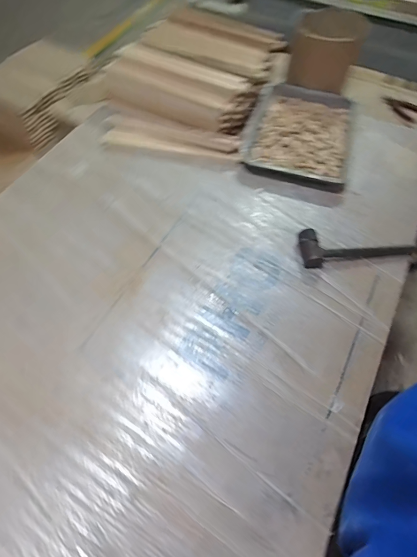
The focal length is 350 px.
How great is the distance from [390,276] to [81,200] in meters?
0.785

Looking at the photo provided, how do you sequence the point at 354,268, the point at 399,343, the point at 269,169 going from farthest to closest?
the point at 399,343
the point at 269,169
the point at 354,268

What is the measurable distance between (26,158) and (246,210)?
1.507 meters

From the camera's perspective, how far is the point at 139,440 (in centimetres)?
64.8

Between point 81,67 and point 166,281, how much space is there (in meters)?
1.676

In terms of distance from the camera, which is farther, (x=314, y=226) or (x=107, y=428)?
(x=314, y=226)

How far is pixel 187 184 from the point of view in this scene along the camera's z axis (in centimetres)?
90.6

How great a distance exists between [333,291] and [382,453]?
0.441 meters

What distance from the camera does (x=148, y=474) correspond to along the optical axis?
2.042 ft

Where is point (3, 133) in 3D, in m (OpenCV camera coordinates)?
(-1.220, -0.866, 2.036)

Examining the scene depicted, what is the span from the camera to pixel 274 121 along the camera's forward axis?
41.53 inches

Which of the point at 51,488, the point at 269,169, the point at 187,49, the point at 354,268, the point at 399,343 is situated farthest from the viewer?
the point at 399,343

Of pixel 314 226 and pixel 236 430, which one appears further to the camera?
pixel 314 226

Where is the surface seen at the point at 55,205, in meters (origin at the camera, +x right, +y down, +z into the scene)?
(-0.386, -0.186, 0.873)

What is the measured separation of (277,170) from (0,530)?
933mm

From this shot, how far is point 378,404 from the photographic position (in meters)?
0.817

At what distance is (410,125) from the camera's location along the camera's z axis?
1.083 metres

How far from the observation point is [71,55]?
1827mm

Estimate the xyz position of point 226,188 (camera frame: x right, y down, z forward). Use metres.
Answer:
(0.047, -0.236, 0.911)

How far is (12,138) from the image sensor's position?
2.050 metres

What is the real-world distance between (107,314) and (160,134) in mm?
545

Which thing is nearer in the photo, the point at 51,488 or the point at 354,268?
the point at 51,488

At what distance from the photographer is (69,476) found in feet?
2.024
